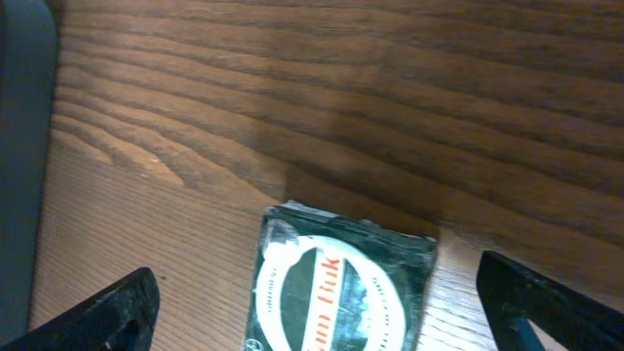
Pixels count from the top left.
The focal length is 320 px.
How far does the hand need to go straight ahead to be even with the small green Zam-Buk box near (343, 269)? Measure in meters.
Still 0.01 m.
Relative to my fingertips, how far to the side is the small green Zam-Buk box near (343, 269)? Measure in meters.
My estimate is 0.01 m right.
